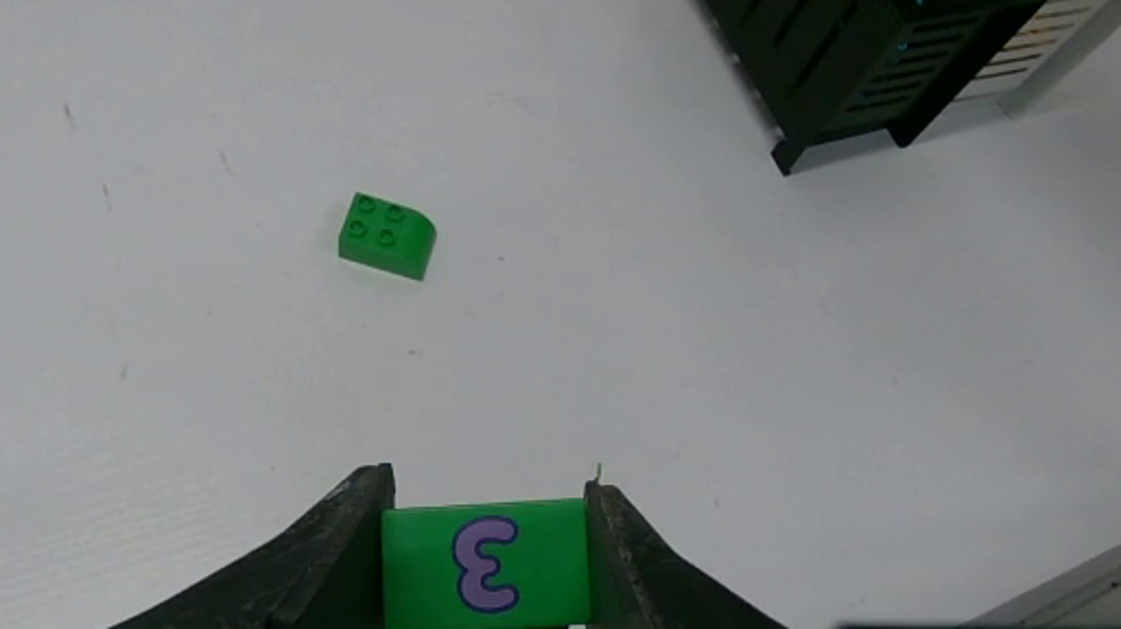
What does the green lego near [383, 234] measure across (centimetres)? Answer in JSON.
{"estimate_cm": 4.7}

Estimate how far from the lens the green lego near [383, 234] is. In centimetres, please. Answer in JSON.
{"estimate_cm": 45.1}

